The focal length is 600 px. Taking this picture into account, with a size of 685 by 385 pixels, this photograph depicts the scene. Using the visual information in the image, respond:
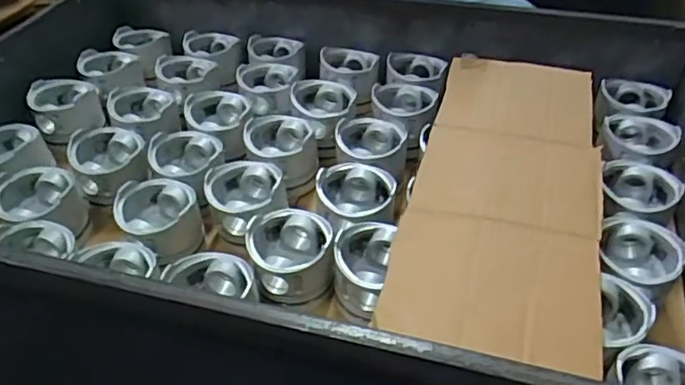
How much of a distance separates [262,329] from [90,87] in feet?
2.151

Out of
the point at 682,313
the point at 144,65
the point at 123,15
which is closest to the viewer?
the point at 682,313

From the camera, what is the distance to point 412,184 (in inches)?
30.86

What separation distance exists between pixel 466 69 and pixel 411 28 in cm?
14.0

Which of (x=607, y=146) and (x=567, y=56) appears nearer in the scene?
(x=607, y=146)

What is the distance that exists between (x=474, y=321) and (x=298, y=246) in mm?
254

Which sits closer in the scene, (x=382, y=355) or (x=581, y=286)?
(x=382, y=355)

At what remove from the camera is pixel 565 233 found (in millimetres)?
719

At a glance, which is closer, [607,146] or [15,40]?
[607,146]

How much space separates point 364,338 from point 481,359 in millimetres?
98

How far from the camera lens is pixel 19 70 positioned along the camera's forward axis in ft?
3.251

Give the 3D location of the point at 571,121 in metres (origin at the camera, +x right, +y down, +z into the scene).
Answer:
(0.361, -0.112, 0.940)

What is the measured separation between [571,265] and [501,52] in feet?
1.457

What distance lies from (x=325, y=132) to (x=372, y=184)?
165 mm

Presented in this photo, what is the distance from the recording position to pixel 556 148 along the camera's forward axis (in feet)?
2.749

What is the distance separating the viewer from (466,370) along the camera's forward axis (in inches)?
19.16

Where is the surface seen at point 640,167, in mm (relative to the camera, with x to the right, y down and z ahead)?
(414, -35, 831)

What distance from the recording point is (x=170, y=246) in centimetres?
81.9

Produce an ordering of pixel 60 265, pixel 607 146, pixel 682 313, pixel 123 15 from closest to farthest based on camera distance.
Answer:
pixel 60 265 < pixel 682 313 < pixel 607 146 < pixel 123 15

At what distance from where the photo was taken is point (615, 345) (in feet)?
2.025

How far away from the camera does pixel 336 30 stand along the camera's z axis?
111.4cm

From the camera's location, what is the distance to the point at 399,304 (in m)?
0.784

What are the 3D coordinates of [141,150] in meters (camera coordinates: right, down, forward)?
(-0.293, -0.062, 0.873)
